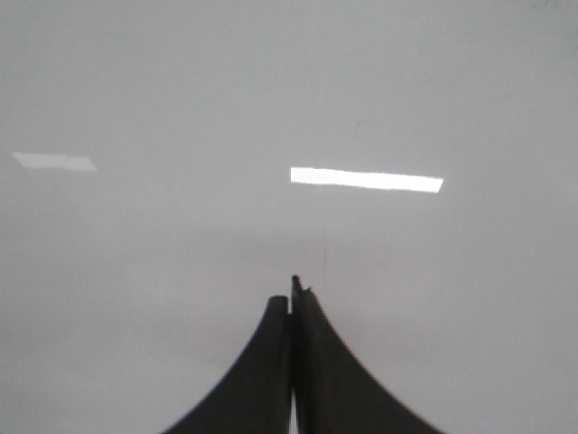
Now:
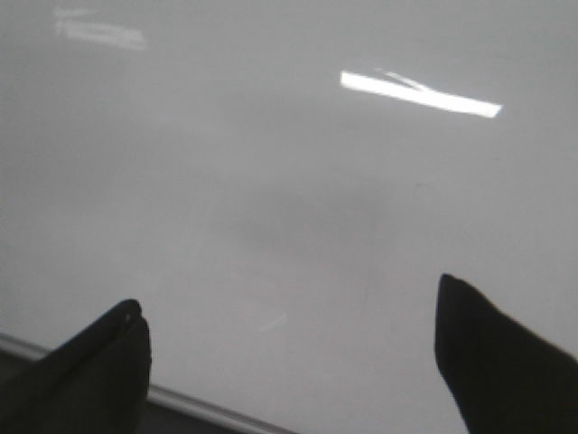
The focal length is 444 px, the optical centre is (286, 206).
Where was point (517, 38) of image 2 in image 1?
out of view
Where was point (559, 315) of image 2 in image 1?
[531, 233]
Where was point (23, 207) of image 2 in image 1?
out of view
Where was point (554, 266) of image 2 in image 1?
[511, 180]
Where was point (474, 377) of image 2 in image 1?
on the gripper
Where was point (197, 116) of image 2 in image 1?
[116, 97]
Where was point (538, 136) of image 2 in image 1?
[458, 54]
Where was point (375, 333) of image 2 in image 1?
[344, 299]
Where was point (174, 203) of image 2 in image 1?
[100, 197]
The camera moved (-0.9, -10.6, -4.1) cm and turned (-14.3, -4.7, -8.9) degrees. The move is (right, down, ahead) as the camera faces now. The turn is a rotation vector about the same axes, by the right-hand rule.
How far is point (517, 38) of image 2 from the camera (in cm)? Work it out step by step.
Match in image 1: out of view, so can't triangulate
Estimated depth ≈ 29.3 cm
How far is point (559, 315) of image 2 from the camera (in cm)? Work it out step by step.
Match in image 1: (531, 233)
Lens distortion: small
Corrected for the turn = (531, 233) rotated by (14.3, 4.7, 8.9) degrees = (584, 163)
Shift in y = 163 − 315 = -152 px
Pixels from centre = 163 − 206 = -43 px
Depth = (focal length × move down − pixels from centre × move ahead) ÷ shift = (444 × (-10.6) − (-43) × (-4.1)) ÷ (-152) = (-4706.4 − 176.3) ÷ (-152) = -4882.7 ÷ (-152) = 32.1 cm
